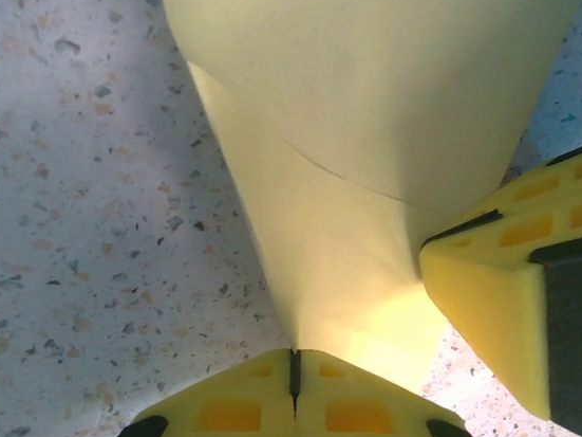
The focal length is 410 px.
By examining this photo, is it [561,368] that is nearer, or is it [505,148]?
[561,368]

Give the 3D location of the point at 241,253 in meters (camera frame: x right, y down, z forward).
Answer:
(-0.012, 0.008, 0.100)

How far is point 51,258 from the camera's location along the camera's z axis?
8.8 centimetres

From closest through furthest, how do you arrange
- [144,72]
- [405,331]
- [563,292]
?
[563,292] → [144,72] → [405,331]

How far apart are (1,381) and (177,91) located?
0.245 feet

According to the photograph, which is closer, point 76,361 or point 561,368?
point 561,368

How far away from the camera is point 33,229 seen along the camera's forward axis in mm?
87

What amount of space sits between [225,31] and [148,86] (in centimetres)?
2.0

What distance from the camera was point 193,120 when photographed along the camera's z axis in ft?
0.304

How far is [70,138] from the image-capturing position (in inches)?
3.40

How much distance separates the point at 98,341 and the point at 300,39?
82 mm

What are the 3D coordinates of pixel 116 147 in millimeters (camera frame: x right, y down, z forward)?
(-38, -15, 89)

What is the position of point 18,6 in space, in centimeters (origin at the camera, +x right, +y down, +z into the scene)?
(-5.4, -4.2, 8.0)

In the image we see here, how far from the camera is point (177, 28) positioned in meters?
0.088

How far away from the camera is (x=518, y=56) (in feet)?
0.372

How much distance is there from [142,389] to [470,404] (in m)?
0.099

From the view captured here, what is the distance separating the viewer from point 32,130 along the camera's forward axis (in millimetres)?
84

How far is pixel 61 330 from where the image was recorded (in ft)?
0.299

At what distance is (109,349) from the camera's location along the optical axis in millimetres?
95

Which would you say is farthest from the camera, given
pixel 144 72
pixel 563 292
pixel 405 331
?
pixel 405 331

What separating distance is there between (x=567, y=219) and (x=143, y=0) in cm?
9.5

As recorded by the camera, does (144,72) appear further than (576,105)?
No
